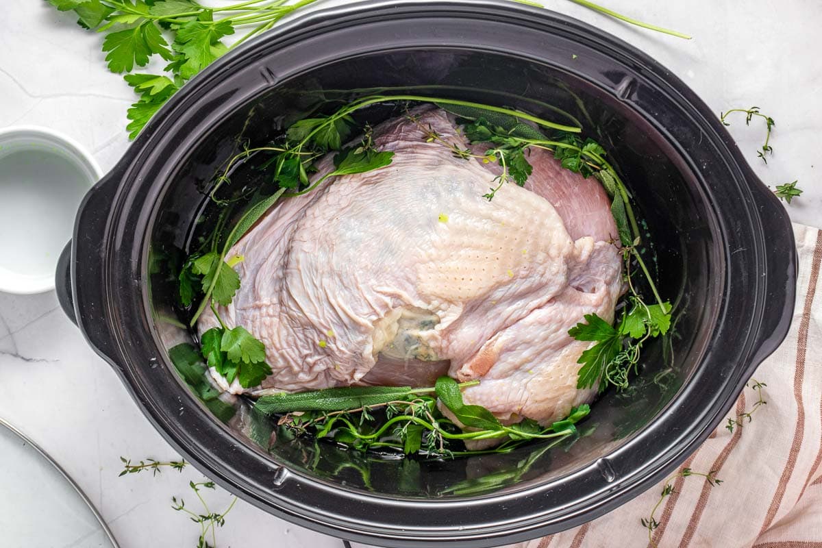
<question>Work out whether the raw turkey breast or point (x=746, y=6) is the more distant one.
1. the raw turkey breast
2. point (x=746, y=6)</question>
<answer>2. point (x=746, y=6)</answer>
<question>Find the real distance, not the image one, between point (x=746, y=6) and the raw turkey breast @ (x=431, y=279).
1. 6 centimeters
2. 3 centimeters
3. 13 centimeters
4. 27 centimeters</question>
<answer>4. 27 centimeters</answer>
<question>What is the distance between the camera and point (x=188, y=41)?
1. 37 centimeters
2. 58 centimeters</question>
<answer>2. 58 centimeters</answer>
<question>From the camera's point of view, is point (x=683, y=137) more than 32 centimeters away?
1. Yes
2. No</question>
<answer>1. Yes</answer>
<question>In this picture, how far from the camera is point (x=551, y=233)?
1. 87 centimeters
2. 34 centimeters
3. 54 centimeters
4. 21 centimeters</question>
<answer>3. 54 centimeters</answer>
